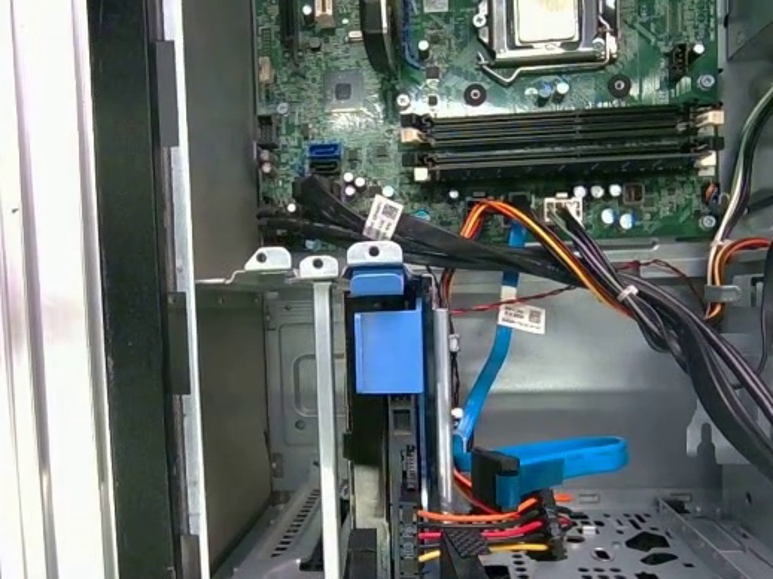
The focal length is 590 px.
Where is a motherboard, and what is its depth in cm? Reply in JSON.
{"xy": [431, 87], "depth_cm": 32.0}
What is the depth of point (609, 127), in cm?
30.4
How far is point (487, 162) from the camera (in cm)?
30.2
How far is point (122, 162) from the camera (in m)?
0.18
